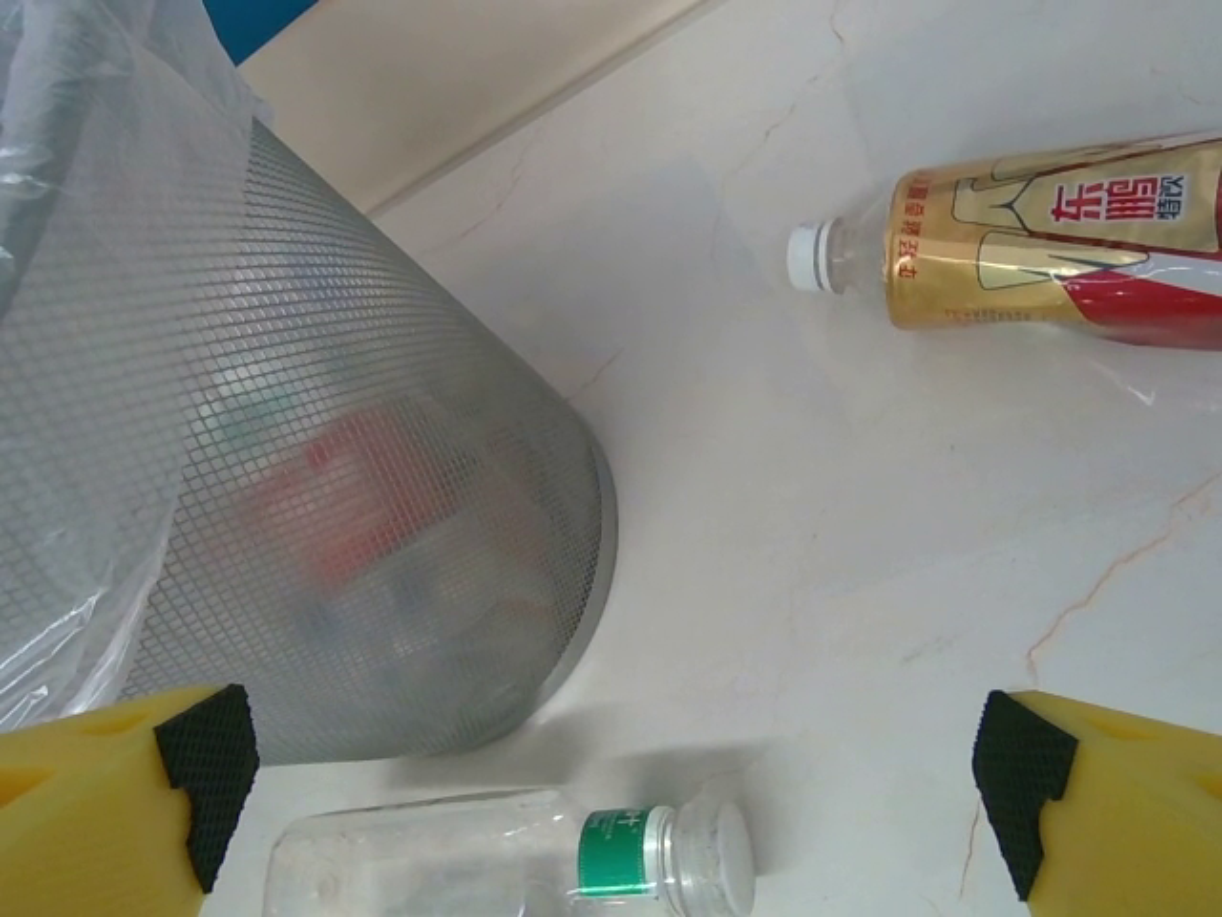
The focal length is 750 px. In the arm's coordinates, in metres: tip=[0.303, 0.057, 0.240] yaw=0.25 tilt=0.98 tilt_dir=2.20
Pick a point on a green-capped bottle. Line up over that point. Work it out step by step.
Green-capped bottle: at (478, 875)
Going straight down, the gripper lands at: (909, 766)
Error right in the picture ≈ -0.162 m
Error up in the picture ≈ -0.041 m
Picture right, in the arm's axes = (cos(yaw), sin(yaw)) = (cos(0.25), sin(0.25)) = (0.969, 0.247)
Picture up, in the arm's axes = (-sin(yaw), cos(yaw)) = (-0.247, 0.969)
Move = error right × picture right + error up × picture up = -0.162 × (0.969, 0.247) + (-0.041) × (-0.247, 0.969) = (-0.147, -0.080) m
New position = tip + move = (0.303, 0.057) + (-0.147, -0.080) = (0.156, -0.023) m
Length of the move = √((-0.147)² + (-0.080)²) = 0.167 m
Lined up already (within 0.02 m)? 0.167 ≥ 0.02, so no
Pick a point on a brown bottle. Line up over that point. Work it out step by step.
Brown bottle: at (1051, 239)
Going straight down, the gripper lands at: (909, 766)
Error right in the picture ≈ 0.080 m
Error up in the picture ≈ 0.166 m
Picture right, in the arm's axes = (cos(yaw), sin(yaw)) = (cos(0.25), sin(0.25)) = (0.969, 0.247)
Picture up, in the arm's axes = (-sin(yaw), cos(yaw)) = (-0.247, 0.969)
Move = error right × picture right + error up × picture up = 0.080 × (0.969, 0.247) + 0.166 × (-0.247, 0.969) = (0.037, 0.181) m
New position = tip + move = (0.303, 0.057) + (0.037, 0.181) = (0.340, 0.238) m
Length of the move = √(0.037² + 0.181²) = 0.185 m
Lined up already (within 0.02 m)? 0.185 ≥ 0.02, so no
